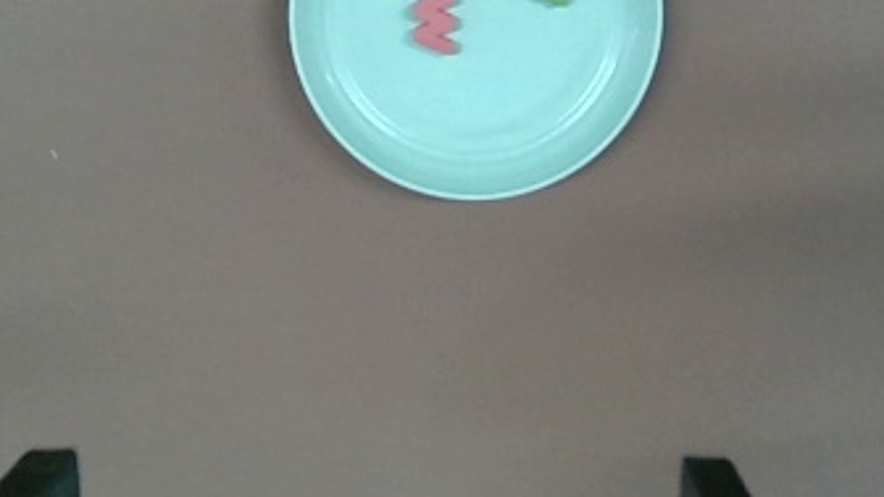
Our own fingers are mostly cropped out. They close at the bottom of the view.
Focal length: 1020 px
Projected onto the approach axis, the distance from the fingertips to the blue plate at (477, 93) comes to 413 mm.
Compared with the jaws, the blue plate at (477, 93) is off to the right.
